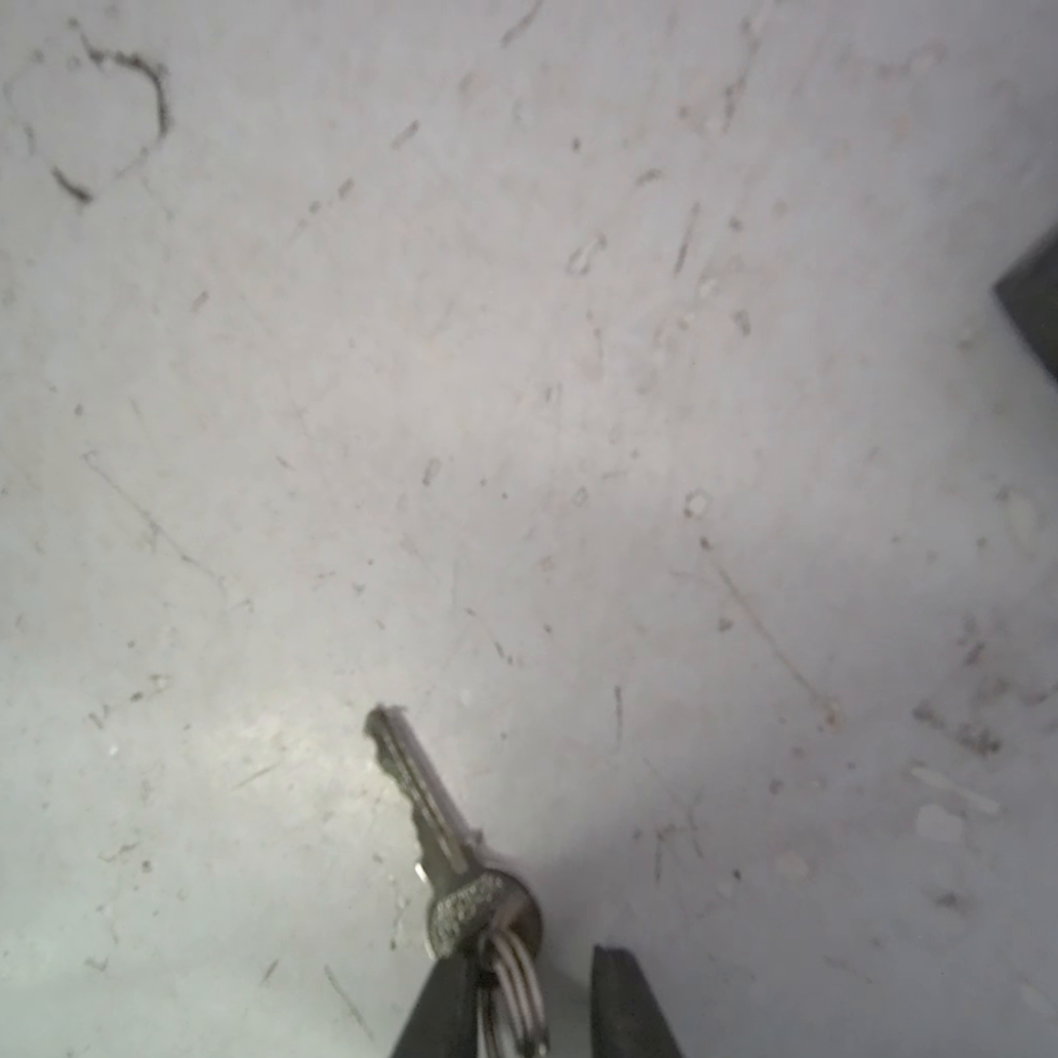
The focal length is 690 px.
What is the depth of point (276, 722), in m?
0.10
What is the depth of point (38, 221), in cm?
9.7
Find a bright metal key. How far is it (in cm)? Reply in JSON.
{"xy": [486, 920], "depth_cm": 9.6}
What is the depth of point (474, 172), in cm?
8.5
